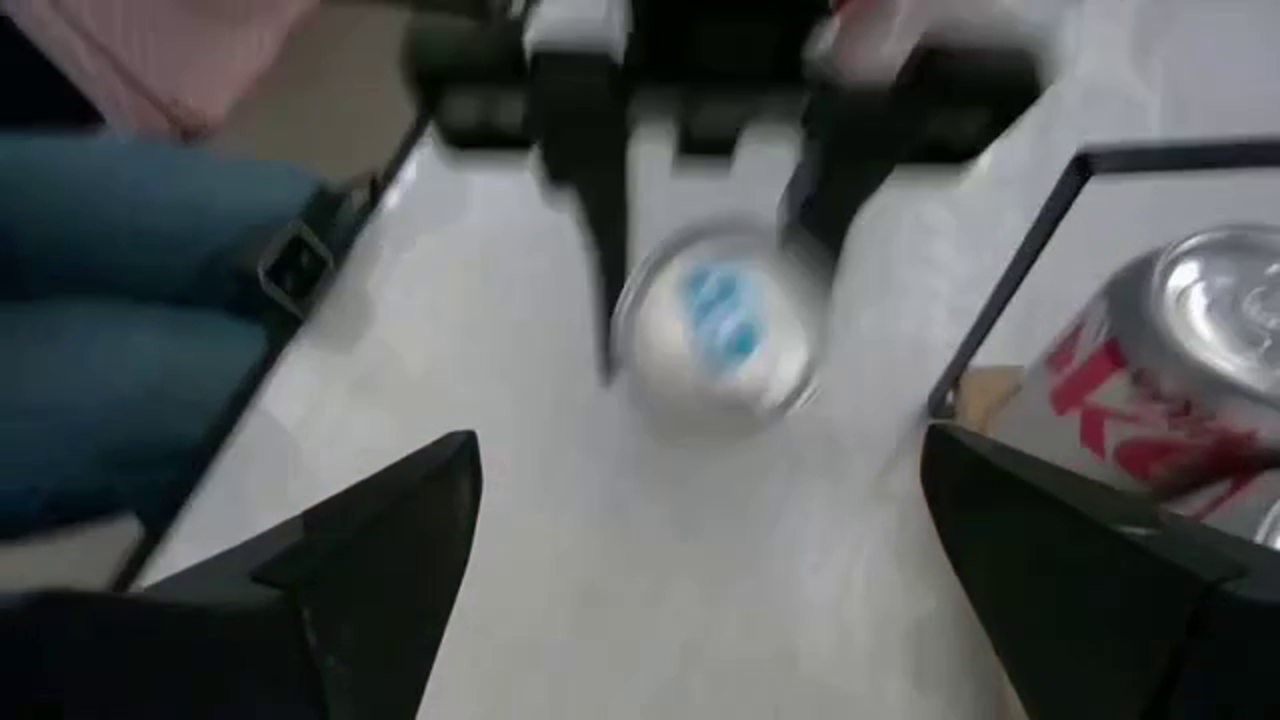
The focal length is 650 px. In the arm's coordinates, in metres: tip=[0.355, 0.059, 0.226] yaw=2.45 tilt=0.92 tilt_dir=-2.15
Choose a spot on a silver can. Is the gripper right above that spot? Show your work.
Silver can: at (1145, 407)
Spot straight below the gripper: (729, 658)
Offset right in the picture ≈ 0.123 m
Offset up in the picture ≈ 0.044 m
Picture right, in the arm's axes = (cos(yaw), sin(yaw)) = (cos(2.45), sin(2.45)) = (-0.770, 0.638)
Picture up, in the arm's axes = (-sin(yaw), cos(yaw)) = (-0.638, -0.770)
Move = offset right × picture right + offset up × picture up = 0.123 × (-0.770, 0.638) + 0.044 × (-0.638, -0.770) = (-0.123, 0.045) m
Target = tip + move = (0.355, 0.059) + (-0.123, 0.045) = (0.232, 0.104) m
Length of the move = √((-0.123)² + 0.045²) = 0.131 m
Lined up (within 0.02 m)? 0.131 ≥ 0.02, so no
